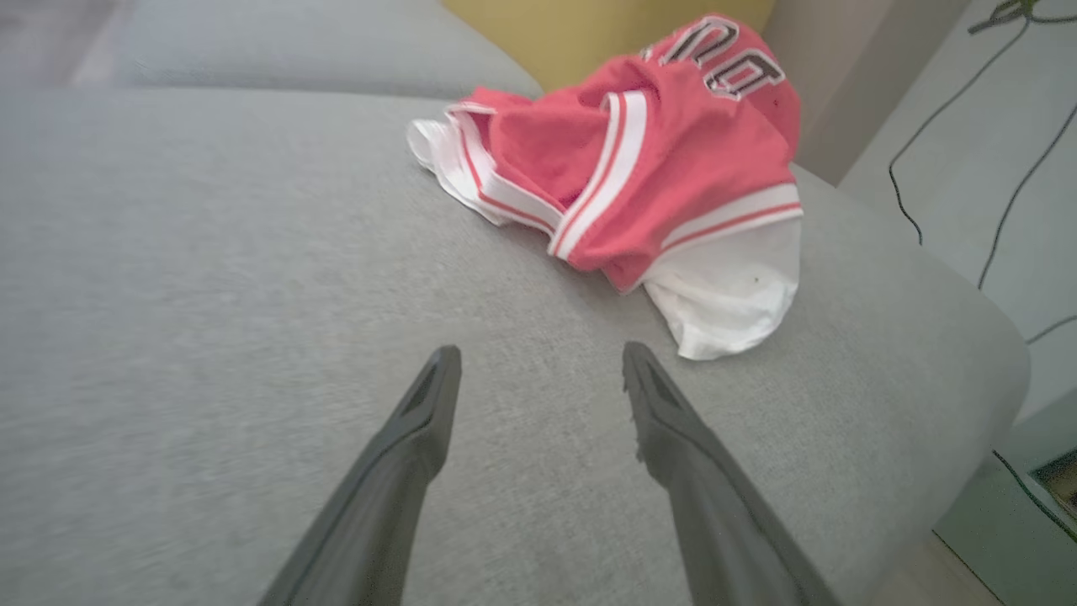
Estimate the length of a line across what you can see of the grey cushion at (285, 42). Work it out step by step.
Physical size ≈ 50.8 cm
Opposite edges: (123, 35), (502, 52)
Size in the image = √((502 − 123)² + (52 − 35)²) = 379 px
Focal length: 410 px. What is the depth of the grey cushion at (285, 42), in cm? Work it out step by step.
Depth = focal length × physical size ÷ size in the image = 410 × 50.8 ÷ 379 = 55.0 cm
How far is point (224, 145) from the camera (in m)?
0.232
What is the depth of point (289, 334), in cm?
15.7
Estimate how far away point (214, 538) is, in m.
0.112
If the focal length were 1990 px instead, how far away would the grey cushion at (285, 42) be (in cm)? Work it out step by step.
Depth = focal length × physical size ÷ size in the image = 1990 × 50.8 ÷ 379 = 266.7 cm
